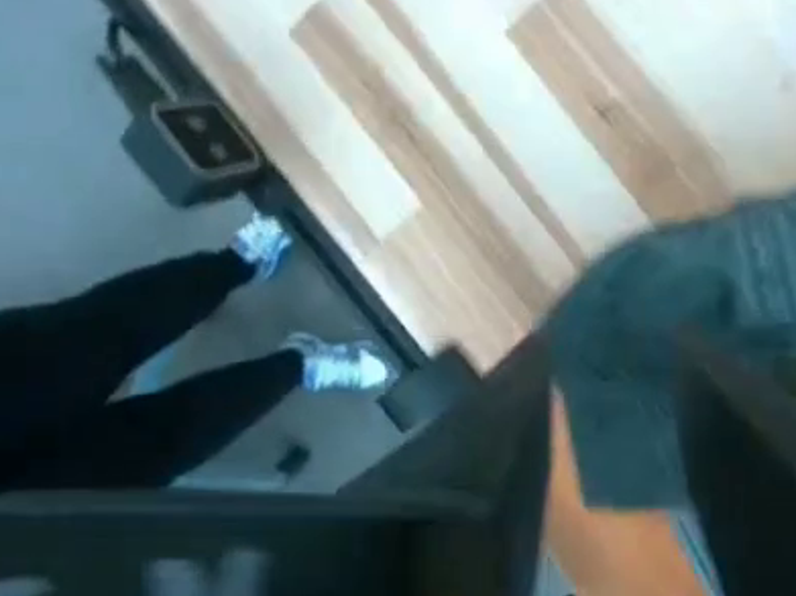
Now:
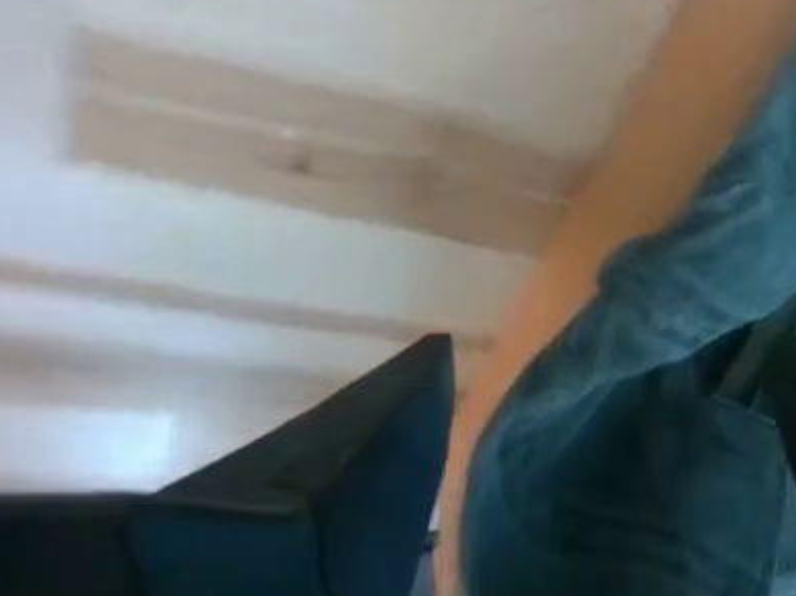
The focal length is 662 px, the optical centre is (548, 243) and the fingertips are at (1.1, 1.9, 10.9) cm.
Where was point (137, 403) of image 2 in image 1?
[411, 179]
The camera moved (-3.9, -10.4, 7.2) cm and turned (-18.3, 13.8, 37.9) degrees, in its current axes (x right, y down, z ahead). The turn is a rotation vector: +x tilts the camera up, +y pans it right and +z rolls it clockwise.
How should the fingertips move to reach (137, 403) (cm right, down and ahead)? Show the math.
Match in image 1: (411, 179)
Lens distortion: small
Corrected for the turn = (411, 179) rotated by (18.3, -13.8, -37.9) degrees = (142, 126)
Parallax in y = 126 − 403 = -277 px
Pixels from centre = 126 − 243 = -117 px
Depth = (focal length × move down − pixels from centre × move ahead) ÷ parallax = (662 × (-10.4) − (-117) × 7.2) ÷ (-277) = (-6884.8 − (-842.4)) ÷ (-277) = -6042.4 ÷ (-277) = 21.8 cm
Right of the camera ≈ -13.7 cm
Down from the camera ≈ 5.3 cm
From the fingertips = (right, down, depth) − fingertips = (-13.7, 5.3, 21.8) − (1.1, 1.9, 10.9) = (-14.8, 3.4, 10.9) cm
If I closed now, would that point be between the fingertips? no
